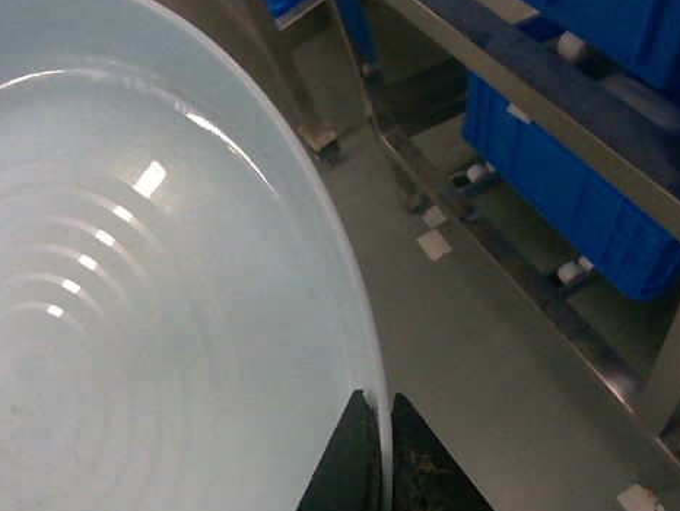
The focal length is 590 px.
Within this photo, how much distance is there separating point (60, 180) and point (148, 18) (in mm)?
49

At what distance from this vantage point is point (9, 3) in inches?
4.78

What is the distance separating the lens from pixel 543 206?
2.935 ft

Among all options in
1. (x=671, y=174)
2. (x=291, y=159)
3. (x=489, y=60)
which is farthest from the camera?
(x=489, y=60)

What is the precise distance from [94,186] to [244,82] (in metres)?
0.056

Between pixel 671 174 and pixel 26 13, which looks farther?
pixel 671 174

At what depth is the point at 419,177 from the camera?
3.296ft

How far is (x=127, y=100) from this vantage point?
12.5cm

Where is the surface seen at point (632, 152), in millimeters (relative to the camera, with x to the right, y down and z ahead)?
(208, -73, 424)

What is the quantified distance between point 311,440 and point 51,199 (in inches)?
3.27

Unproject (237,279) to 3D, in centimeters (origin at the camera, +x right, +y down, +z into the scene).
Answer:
(-2.1, 0.5, 11.6)

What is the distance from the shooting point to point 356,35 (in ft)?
3.018

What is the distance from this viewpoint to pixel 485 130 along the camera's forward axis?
94.6cm

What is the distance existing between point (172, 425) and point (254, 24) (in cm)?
107.6

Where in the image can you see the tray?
[559, 174]

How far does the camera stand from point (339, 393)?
0.103 meters

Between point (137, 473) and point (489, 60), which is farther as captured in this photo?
point (489, 60)

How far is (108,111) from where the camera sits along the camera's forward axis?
0.128 m
